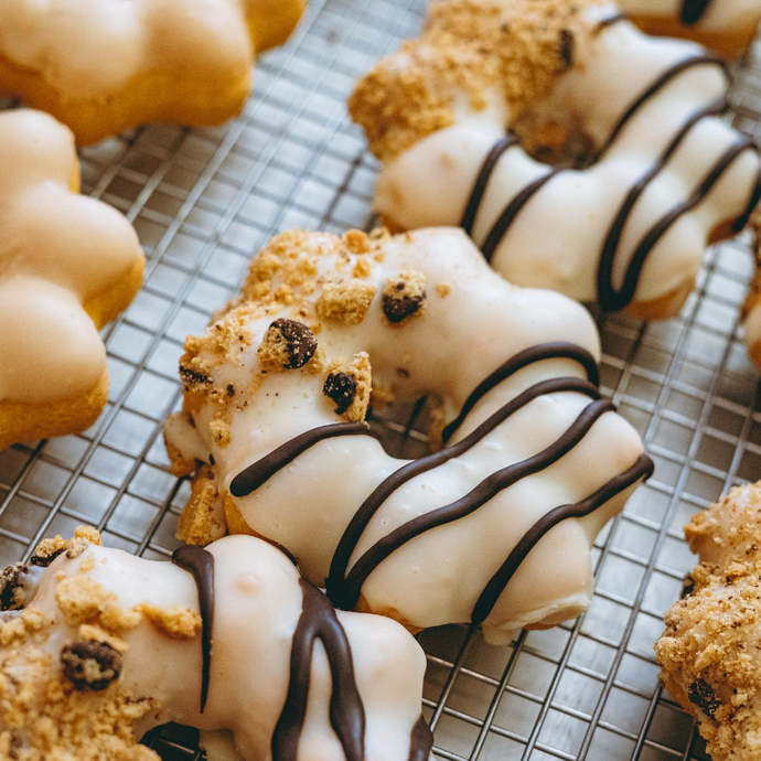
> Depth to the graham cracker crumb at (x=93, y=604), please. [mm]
235 millimeters or so.
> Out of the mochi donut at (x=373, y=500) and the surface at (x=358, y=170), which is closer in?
Pretty sure it's the mochi donut at (x=373, y=500).
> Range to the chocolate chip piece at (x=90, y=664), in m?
Around 0.230 meters.
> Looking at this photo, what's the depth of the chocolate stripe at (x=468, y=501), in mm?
Looks like 257 millimeters.
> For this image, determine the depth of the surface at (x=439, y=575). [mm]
254 millimeters.
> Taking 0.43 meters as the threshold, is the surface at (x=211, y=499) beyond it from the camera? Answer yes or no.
No.
